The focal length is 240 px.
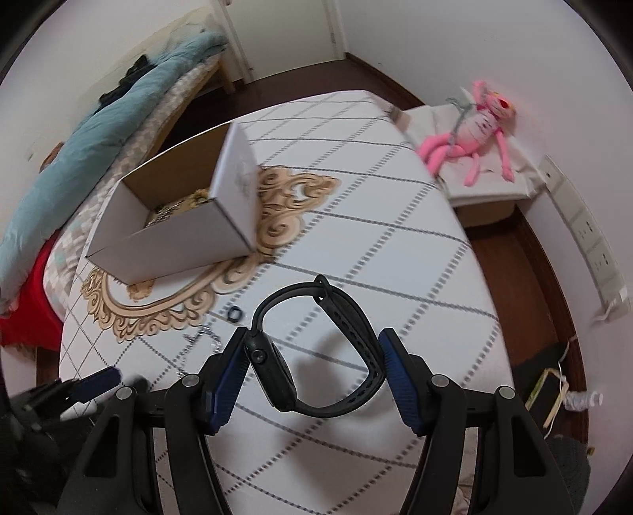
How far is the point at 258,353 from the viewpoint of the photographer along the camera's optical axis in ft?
0.30

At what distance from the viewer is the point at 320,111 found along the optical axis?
303 mm

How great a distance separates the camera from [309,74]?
1.48 metres

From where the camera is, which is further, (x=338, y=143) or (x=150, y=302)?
(x=338, y=143)

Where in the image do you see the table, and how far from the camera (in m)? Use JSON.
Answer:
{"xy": [396, 238], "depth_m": 0.185}

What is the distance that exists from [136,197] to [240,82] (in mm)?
2130

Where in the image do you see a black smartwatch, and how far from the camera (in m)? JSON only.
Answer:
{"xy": [277, 376], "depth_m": 0.088}

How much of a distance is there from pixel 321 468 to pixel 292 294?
0.388 ft

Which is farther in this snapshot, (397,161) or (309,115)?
(309,115)

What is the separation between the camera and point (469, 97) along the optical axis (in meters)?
0.50

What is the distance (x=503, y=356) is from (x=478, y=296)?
49 millimetres

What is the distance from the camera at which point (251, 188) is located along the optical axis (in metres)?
0.22

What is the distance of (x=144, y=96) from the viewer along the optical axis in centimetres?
51.4

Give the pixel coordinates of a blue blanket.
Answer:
[99, 139]

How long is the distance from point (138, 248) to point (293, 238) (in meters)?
0.14

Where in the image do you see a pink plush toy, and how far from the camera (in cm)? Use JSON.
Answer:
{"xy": [475, 131], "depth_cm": 48.1}

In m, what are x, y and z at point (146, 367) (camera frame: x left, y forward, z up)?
(0.157, 0.176, -0.092)

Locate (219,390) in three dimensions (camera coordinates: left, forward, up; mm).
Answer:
(31, 67, -39)

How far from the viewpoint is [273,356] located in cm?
9.2

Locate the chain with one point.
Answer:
(215,341)

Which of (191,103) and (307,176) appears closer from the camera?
(307,176)

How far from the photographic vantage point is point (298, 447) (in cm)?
13.0
